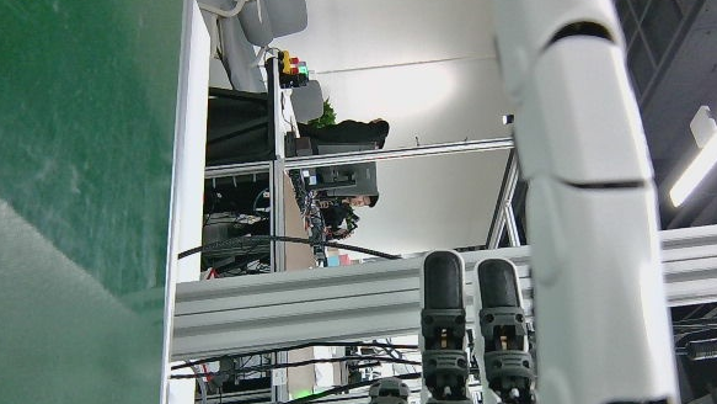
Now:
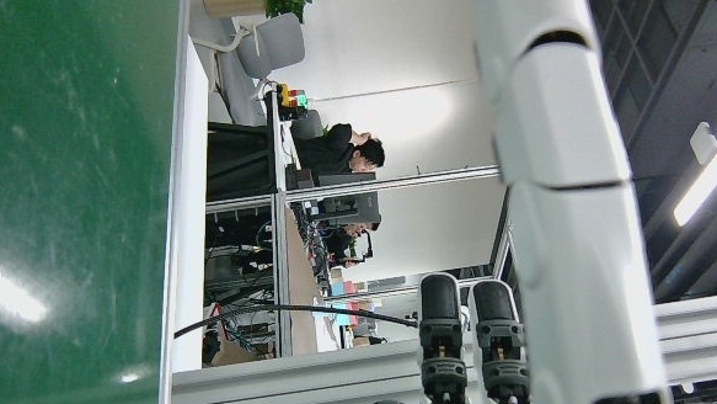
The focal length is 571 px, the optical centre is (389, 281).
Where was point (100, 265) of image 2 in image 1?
[114, 133]
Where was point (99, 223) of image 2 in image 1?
[113, 95]
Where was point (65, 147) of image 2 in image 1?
[85, 14]
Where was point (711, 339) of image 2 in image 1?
[687, 264]
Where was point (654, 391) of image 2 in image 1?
on the gripper
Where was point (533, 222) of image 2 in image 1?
moved
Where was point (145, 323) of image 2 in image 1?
[153, 204]
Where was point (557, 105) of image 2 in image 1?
moved
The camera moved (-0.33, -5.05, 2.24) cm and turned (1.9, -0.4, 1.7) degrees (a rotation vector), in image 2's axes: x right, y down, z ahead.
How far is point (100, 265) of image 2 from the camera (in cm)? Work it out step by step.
Same point in image 1: (114, 133)
Lens distortion: small
Without the rotation = (114, 133) rotated by (-1.9, 0.4, -1.7) degrees = (117, 162)
Parallax in y = 162 - 265 = -103 px
Pixels from centre = 162 - 281 = -119 px
Depth = (focal length * move down - pixels from centre * move ahead) / parallax = (571 * (-5.05) - (-119) * 2.24) / (-103) = (-2883.55 - (-266.56)) / (-103) = -2616.99 / (-103) = 25.4 cm
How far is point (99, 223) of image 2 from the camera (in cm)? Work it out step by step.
Same point in image 1: (113, 95)
Lens distortion: small
Without the rotation = (113, 95) rotated by (-1.9, 0.4, -1.7) degrees = (116, 124)
Parallax in y = 124 - 223 = -99 px
Pixels from centre = 124 - 281 = -157 px
Depth = (focal length * move down - pixels from centre * move ahead) / parallax = (571 * (-5.05) - (-157) * 2.24) / (-99) = (-2883.55 - (-351.68)) / (-99) = -2531.87 / (-99) = 25.6 cm
